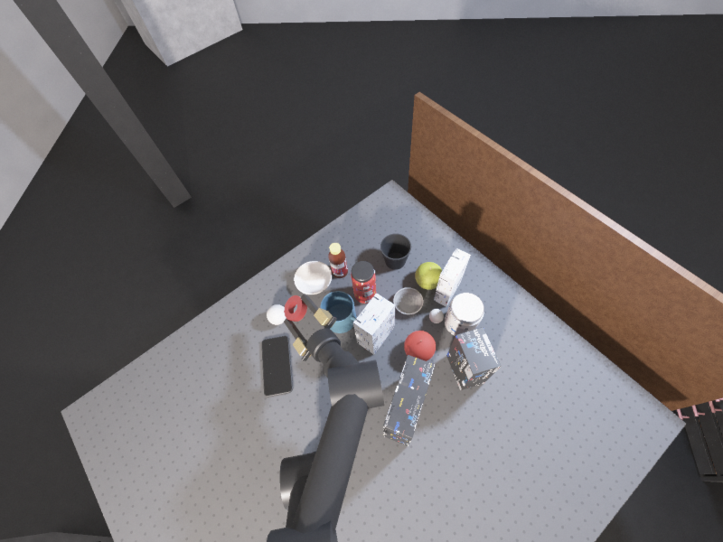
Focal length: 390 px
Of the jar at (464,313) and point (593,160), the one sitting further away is point (593,160).
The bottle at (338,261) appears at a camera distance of 109 cm.
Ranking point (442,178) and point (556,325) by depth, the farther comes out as point (442,178).
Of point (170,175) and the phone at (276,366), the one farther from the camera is point (170,175).
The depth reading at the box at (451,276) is 97 cm.
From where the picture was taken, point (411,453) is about 93 cm away.
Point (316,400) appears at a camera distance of 100 cm.
